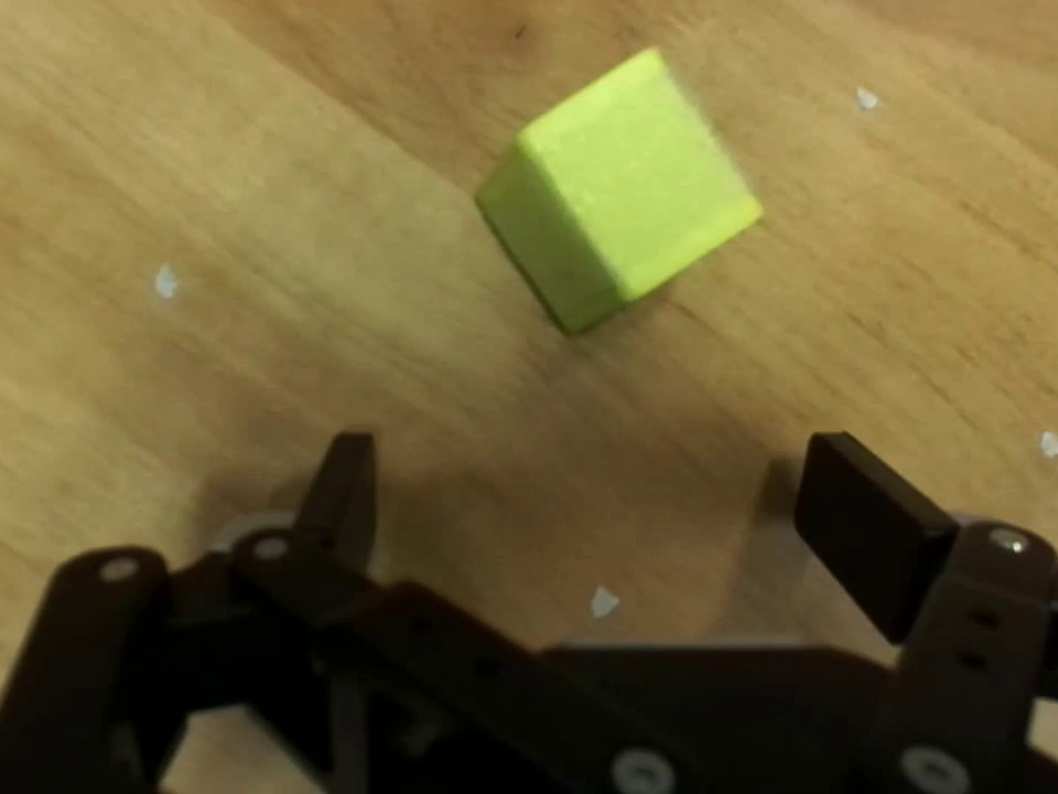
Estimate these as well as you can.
From where this photo was taken, how far away is the box at column 624, row 188?
A: 134 mm
B: 278 mm
A
How broad is the box at column 624, row 188?
A: 43 mm
B: 210 mm
C: 20 mm
D: 95 mm
A
